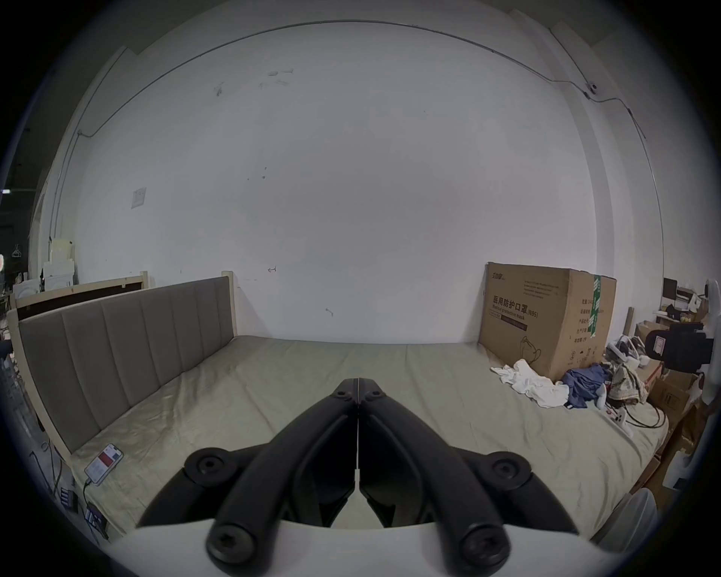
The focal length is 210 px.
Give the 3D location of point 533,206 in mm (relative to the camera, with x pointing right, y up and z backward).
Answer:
(1206, 579, -1098)

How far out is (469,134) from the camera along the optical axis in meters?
1.031

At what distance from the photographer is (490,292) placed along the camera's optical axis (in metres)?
1.116

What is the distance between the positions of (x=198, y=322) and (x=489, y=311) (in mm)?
1533

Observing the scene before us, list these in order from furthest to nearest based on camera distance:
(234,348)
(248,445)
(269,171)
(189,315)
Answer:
(269,171)
(234,348)
(189,315)
(248,445)

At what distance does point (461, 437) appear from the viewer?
0.448 m

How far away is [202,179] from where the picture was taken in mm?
1033

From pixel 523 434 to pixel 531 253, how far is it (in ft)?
4.011

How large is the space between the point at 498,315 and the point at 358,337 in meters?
0.805

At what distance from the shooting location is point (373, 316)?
1.180 metres

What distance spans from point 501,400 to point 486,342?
58.9cm

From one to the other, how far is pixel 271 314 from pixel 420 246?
0.930m

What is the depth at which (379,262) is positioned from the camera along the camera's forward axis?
1.142 m

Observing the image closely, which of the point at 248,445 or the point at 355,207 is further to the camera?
the point at 355,207

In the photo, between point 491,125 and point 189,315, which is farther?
point 491,125

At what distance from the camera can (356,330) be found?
3.900ft

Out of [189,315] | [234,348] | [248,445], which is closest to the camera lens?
[248,445]

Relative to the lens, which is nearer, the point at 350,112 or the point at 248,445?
the point at 248,445

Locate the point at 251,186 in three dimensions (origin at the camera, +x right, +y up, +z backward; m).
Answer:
(-0.644, 0.608, -1.061)

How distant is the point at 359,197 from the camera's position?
3.575 ft

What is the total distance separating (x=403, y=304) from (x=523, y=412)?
812 millimetres

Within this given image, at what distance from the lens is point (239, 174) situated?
1.045 m

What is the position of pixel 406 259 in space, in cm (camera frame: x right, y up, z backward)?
(25.1, 16.5, -114.2)
